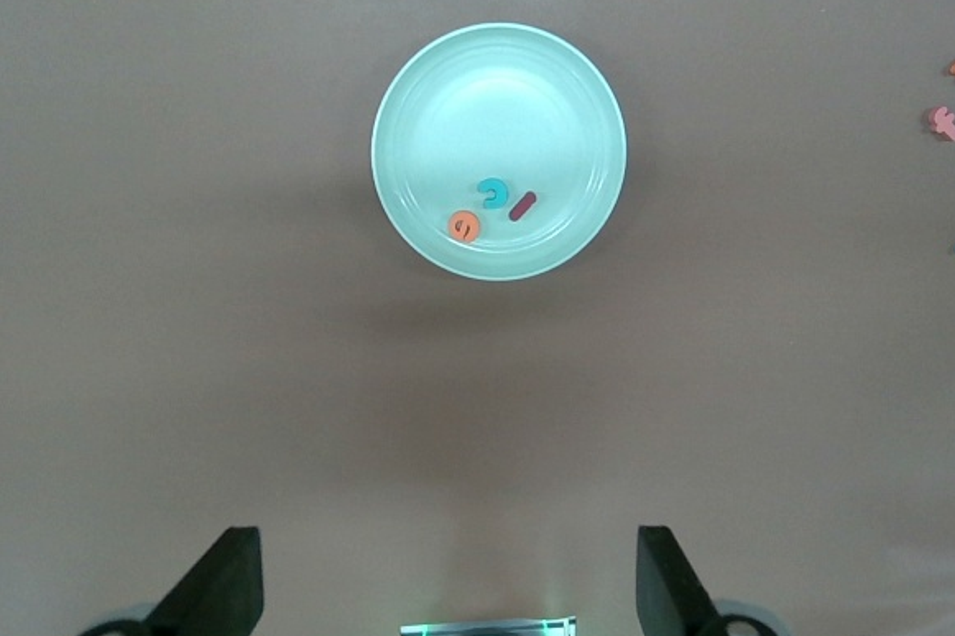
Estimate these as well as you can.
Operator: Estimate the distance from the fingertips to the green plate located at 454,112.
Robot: 15.6 in
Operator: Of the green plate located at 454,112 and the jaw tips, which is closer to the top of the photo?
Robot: the green plate located at 454,112
